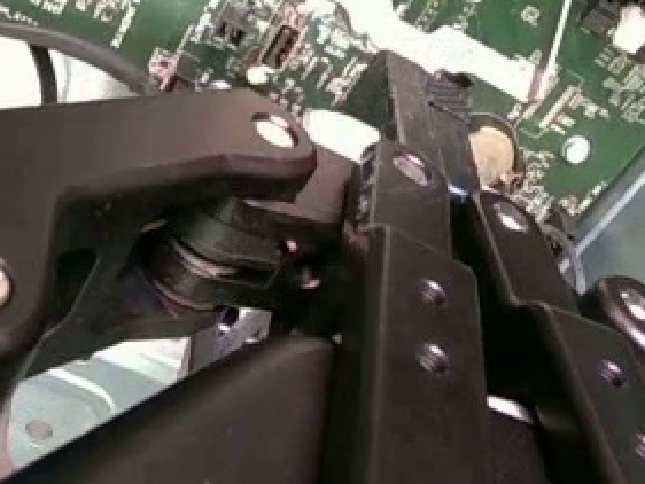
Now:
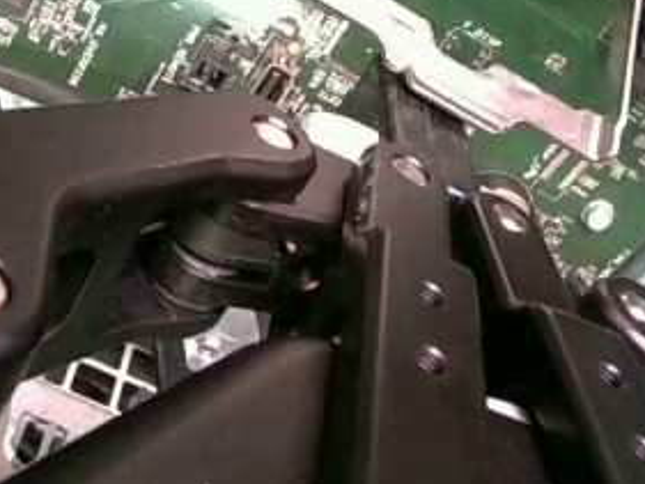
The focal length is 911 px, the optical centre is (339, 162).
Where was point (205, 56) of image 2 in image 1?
[226, 17]
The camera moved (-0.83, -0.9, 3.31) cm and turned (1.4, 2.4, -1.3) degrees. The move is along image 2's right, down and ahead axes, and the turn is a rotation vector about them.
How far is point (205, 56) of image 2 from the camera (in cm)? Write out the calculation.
Match in image 1: (226, 17)
Lens distortion: small
With the camera's turn undone = (226, 17) rotated by (-1.4, -2.4, 1.3) degrees = (191, 36)
Disparity in y = 36 - 56 = -20 px
Pixels from centre = 36 - 162 = -126 px
Depth = (focal length * move down - pixels from centre * move ahead) / disparity = (911 * (-0.9) - (-126) * 3.31) / (-20) = (-819.9 - (-417.06)) / (-20) = -402.84 / (-20) = 20.1 cm
